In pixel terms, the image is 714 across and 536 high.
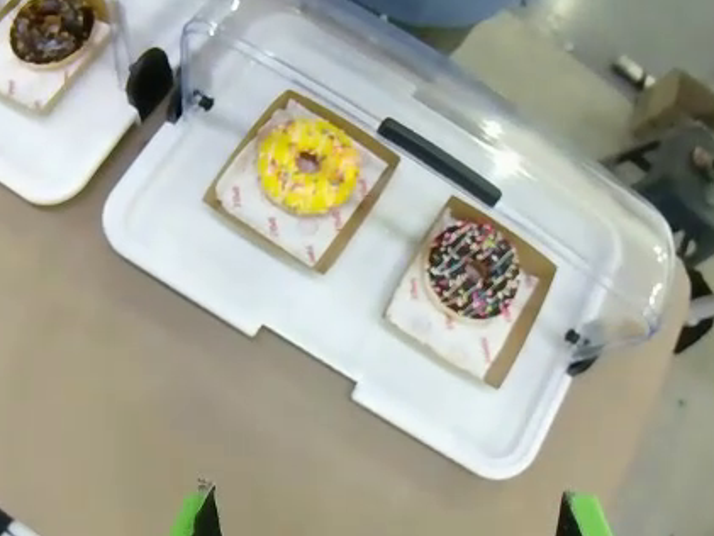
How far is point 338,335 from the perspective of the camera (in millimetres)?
556

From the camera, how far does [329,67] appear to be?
0.425 metres

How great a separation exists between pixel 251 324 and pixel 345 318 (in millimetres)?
88

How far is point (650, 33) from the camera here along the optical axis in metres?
1.995

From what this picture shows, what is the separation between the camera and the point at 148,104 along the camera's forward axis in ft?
1.747

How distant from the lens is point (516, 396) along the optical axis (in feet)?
1.888

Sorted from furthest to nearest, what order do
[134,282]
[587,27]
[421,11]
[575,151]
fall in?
[587,27], [421,11], [134,282], [575,151]

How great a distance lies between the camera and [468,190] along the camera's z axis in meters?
0.408

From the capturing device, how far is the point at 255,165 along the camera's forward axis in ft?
1.850

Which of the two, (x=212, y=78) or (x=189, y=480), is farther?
(x=212, y=78)

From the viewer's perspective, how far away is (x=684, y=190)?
127.7 centimetres

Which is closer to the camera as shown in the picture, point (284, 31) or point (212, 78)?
point (284, 31)

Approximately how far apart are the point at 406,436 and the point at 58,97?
472 millimetres

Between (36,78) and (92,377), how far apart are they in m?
0.312

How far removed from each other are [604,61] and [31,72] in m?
1.850

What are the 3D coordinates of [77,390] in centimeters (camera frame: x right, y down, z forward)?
(-24.9, 10.4, 50.3)

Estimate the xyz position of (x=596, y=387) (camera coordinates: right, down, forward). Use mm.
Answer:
(251, 121, 606)

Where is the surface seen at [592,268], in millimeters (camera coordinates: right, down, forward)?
(169, -2, 423)

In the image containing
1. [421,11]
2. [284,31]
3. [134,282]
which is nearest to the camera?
[284,31]

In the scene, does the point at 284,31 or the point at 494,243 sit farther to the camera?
the point at 494,243

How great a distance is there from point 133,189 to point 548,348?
0.423 metres

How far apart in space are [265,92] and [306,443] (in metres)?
0.336

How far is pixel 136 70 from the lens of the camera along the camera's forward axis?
50.4 centimetres
